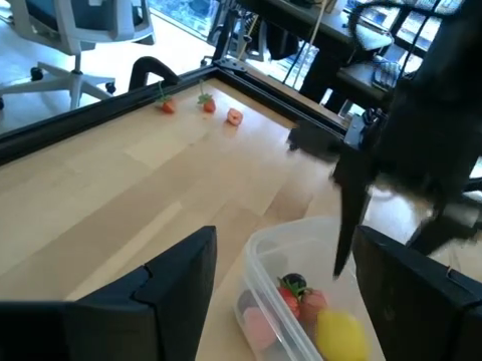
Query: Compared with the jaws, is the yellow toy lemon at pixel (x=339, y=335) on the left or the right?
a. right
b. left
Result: a
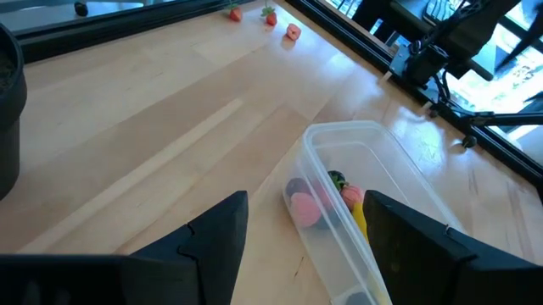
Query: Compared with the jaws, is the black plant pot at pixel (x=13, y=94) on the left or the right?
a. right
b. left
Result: b
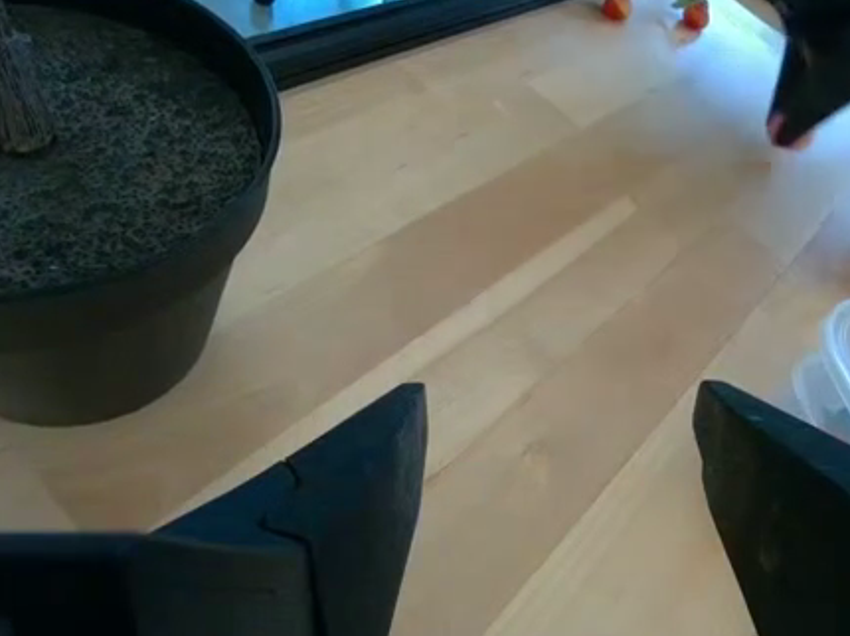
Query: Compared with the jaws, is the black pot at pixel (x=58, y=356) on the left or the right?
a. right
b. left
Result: b
